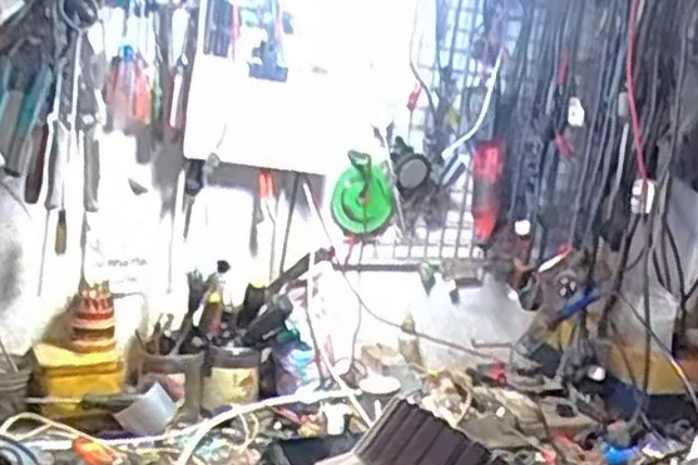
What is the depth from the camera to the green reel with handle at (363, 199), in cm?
122.4
